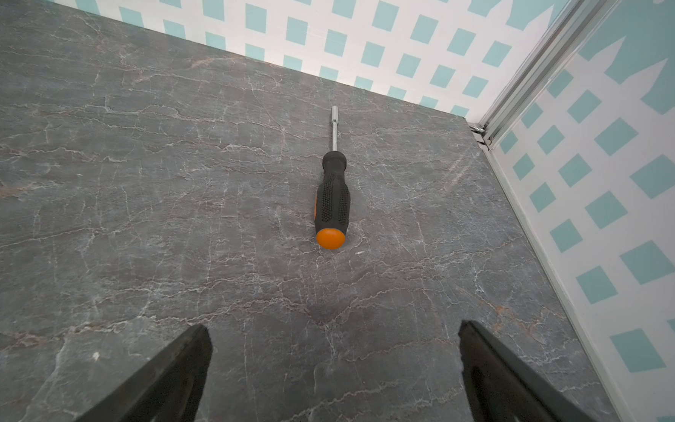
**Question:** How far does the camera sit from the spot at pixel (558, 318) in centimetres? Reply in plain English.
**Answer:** Looks like 24 centimeters.

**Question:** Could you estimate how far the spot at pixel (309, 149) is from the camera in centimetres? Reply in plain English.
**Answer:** It's about 28 centimeters away.

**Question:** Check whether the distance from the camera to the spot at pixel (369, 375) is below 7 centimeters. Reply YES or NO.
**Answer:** NO

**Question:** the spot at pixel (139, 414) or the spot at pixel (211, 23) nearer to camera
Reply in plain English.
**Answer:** The spot at pixel (139, 414), I think.

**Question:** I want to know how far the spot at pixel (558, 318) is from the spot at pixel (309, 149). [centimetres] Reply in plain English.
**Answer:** Somewhere around 28 centimeters.

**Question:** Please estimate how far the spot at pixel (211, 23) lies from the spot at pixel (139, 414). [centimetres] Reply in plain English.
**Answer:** 45 centimeters or so.

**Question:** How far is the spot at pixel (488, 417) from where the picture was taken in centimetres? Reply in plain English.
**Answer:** 8 centimeters or so.

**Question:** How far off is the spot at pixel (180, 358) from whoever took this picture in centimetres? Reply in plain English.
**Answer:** It's 8 centimeters away.

